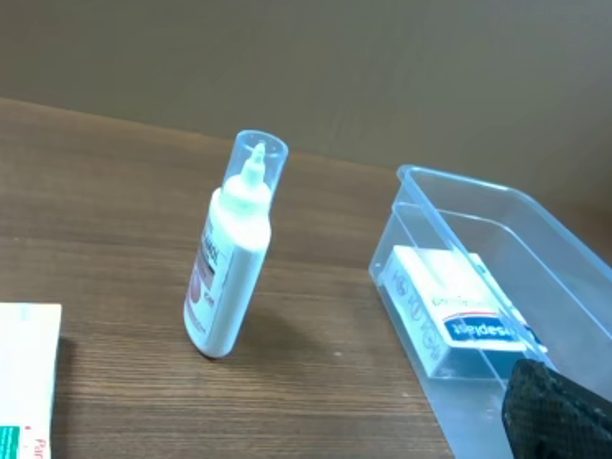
Could you tell me the width of the small white bottle, in millimetres? No need to be exact. Just the number.
Answer:
39
Guess the length of the small white bottle. Use millimetres. No need to be exact. Just the number.
Answer:
141
